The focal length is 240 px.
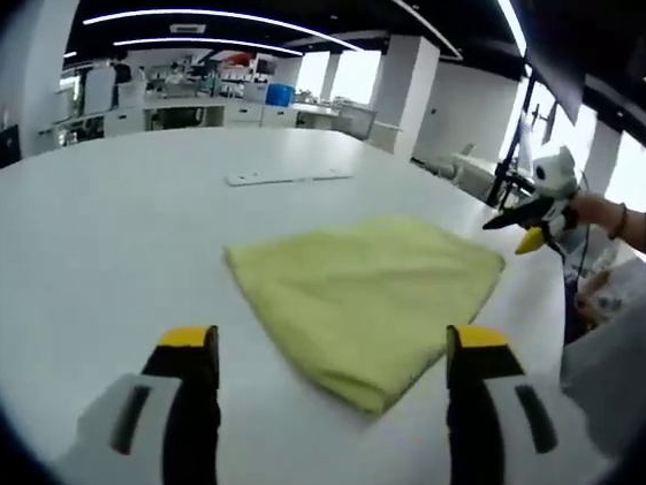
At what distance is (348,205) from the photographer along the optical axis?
438mm

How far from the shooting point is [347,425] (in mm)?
136

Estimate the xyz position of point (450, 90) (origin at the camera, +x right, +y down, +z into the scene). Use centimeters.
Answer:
(269.2, -316.7, 385.4)

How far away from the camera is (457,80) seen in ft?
11.982

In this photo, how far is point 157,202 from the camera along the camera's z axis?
0.317 m

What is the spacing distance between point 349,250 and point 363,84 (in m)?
6.190

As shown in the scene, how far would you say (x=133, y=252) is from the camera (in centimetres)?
22.1

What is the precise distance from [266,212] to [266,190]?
8.2 cm

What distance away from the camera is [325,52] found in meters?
5.491

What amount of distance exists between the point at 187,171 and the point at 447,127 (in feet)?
17.185

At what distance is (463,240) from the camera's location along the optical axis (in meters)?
0.404

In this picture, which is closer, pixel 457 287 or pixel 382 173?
pixel 457 287

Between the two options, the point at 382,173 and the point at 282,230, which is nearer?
the point at 282,230

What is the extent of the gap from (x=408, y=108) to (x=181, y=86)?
12.985 feet

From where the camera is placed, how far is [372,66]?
473.1cm

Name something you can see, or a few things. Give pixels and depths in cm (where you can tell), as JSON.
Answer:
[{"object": "yellow garment", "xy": [372, 290], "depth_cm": 25.7}, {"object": "white table", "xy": [90, 233]}, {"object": "pale bag", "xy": [613, 336]}, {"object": "flat white strip", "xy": [287, 175], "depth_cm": 50.1}]

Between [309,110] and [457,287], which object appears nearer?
[457,287]

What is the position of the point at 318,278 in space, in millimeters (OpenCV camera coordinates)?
(-5, 38, 257)
